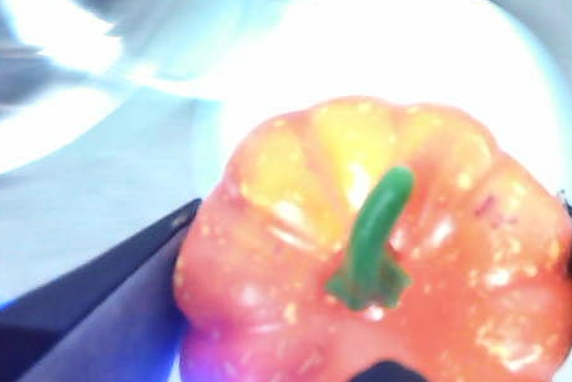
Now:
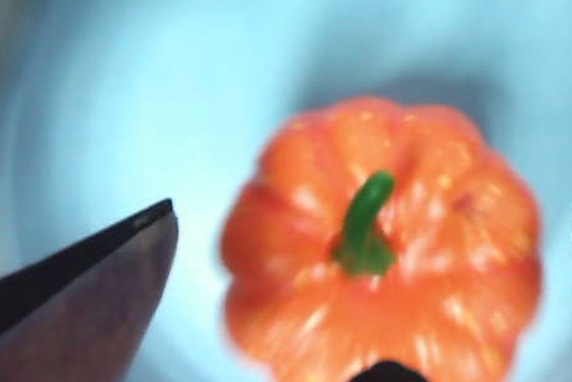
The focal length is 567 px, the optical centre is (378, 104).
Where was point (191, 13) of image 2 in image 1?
[324, 55]
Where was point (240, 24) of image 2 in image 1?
[347, 64]
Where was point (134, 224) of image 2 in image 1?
on the gripper
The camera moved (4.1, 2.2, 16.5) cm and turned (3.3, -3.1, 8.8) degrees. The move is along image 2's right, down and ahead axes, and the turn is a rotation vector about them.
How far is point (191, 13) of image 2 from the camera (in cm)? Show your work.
In image 1: (324, 55)
Lens distortion: small
With the camera's turn undone = (324, 55) rotated by (-3.3, 3.1, -8.8) degrees = (351, 94)
Disparity in x = 351 - 191 = 160 px
Pixels from centre = 351 - 378 = -27 px
Depth = (focal length * move right - pixels from centre * move ahead) / disparity = (567 * 4.1 - (-27) * 16.5) / 160 = (2324.7 - (-445.5)) / 160 = 2770.2 / 160 = 17.3 cm
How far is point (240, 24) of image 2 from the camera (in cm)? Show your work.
In image 1: (347, 64)
Lens distortion: small
With the camera's turn undone = (347, 64) rotated by (-3.3, 3.1, -8.8) degrees = (374, 99)
Disparity in x = 374 - 240 = 134 px
Pixels from centre = 374 - 378 = -4 px
Depth = (focal length * move right - pixels from centre * move ahead) / disparity = (567 * 4.1 - (-4) * 16.5) / 134 = (2324.7 - (-66)) / 134 = 2390.7 / 134 = 17.8 cm
